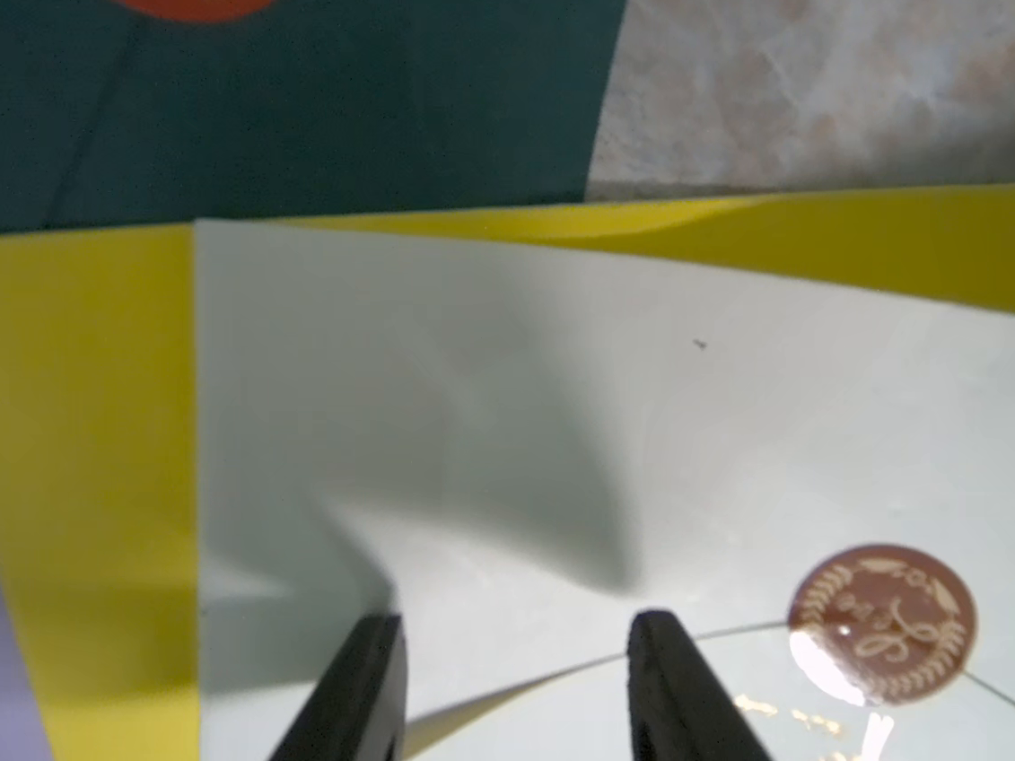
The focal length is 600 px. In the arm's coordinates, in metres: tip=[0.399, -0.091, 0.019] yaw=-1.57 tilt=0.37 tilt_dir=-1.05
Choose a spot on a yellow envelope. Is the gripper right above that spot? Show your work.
Yellow envelope: at (52, 319)
Where the gripper would land: (495, 578)
Gap right in the image ≈ -0.059 m
Gap up in the image ≈ 0.050 m
Image right, in the arm's axes = (cos(yaw), sin(yaw)) = (cos(-1.57), sin(-1.57)) = (0.001, -1.000)
Image up, in the arm's axes = (-sin(yaw), cos(yaw)) = (1.000, 0.001)
Move = gap right · image right + gap up · image up = -0.059 · (0.001, -1.000) + 0.050 · (1.000, 0.001) = (0.050, 0.059) m
Goal = tip + move = (0.399, -0.091) + (0.050, 0.059) = (0.449, -0.032) m
Length of the move = √(0.050² + 0.059²) = 0.077 m
Lined up (within 0.02 m)? 0.077 ≥ 0.02, so no
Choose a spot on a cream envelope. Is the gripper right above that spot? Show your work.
Cream envelope: at (524, 442)
Where the gripper would land: (495, 578)
Gap right in the image ≈ 0.006 m
Gap up in the image ≈ 0.024 m
Image right, in the arm's axes = (cos(yaw), sin(yaw)) = (cos(-1.57), sin(-1.57)) = (0.001, -1.000)
Image up, in the arm's axes = (-sin(yaw), cos(yaw)) = (1.000, 0.001)
Move = gap right · image right + gap up · image up = 0.006 · (0.001, -1.000) + 0.024 · (1.000, 0.001) = (0.024, -0.006) m
Goal = tip + move = (0.399, -0.091) + (0.024, -0.006) = (0.423, -0.097) m
Length of the move = √(0.024² + (-0.006)²) = 0.025 m
Lined up (within 0.02 m)? 0.025 ≥ 0.02, so no
